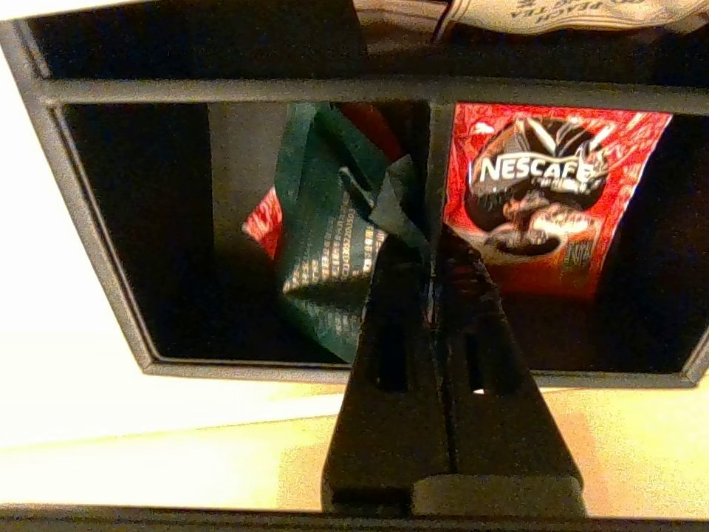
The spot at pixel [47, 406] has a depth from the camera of 24cm.
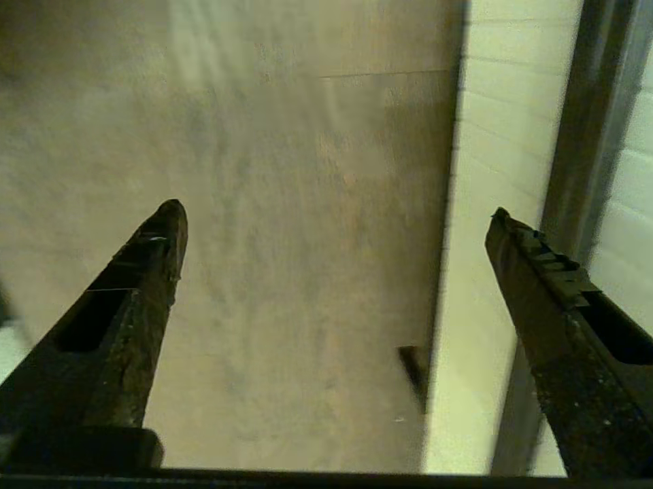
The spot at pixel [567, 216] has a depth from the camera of 20cm.
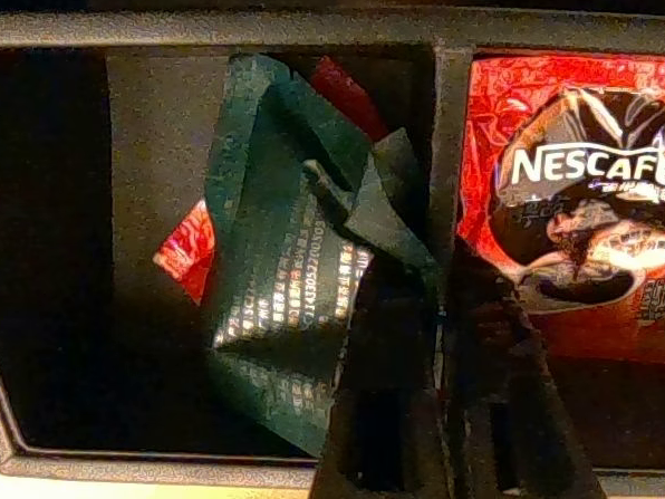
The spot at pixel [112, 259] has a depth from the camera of 21cm.
